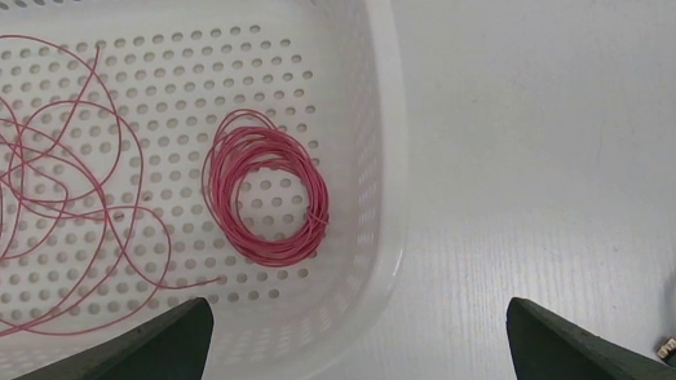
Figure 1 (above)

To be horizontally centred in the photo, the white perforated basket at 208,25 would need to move right.
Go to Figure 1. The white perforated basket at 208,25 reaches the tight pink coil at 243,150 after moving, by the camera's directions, 1.0 inches right, 3.1 inches down and 0.6 inches back.
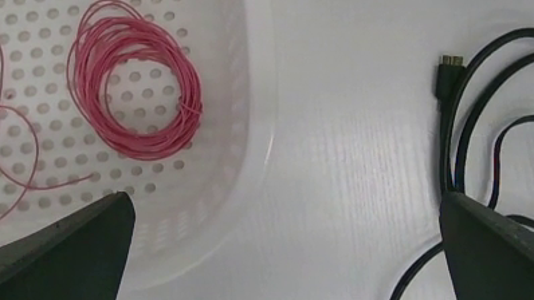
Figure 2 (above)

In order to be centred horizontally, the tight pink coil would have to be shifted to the right.
